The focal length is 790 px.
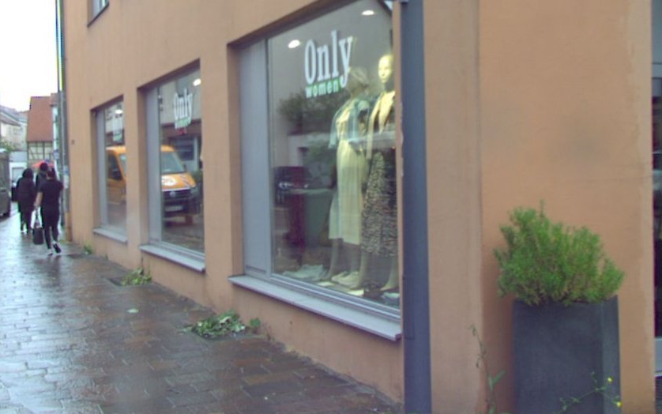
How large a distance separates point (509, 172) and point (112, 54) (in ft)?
30.9

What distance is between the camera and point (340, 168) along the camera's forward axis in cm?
705

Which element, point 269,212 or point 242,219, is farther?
point 242,219

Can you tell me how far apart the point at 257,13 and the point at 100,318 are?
9.28 metres

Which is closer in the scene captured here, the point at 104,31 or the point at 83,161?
the point at 104,31

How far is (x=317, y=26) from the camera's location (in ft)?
19.9

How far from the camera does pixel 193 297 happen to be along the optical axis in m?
8.77

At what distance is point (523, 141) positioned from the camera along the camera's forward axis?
425 cm

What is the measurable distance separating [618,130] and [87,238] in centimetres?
1225

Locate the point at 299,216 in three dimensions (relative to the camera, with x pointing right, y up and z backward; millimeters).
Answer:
(-343, -101, -8123)

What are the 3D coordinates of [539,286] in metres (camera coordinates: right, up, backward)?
(0.95, -0.36, -3.92)

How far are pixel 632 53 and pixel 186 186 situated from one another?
8509 mm

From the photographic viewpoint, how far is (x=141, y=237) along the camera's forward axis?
36.1ft

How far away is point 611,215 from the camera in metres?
4.54

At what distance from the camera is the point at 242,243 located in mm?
7627

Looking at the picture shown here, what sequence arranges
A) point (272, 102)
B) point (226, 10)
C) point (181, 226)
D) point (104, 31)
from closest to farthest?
point (272, 102)
point (226, 10)
point (181, 226)
point (104, 31)

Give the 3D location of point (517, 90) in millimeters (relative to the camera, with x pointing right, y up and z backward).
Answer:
(927, 582, -4227)

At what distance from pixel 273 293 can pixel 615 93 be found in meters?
3.21

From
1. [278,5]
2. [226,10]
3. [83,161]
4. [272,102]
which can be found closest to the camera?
[278,5]

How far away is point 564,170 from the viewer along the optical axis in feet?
14.4

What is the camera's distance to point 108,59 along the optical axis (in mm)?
12544

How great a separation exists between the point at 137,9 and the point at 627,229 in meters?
7.96

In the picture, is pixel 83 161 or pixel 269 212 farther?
pixel 83 161
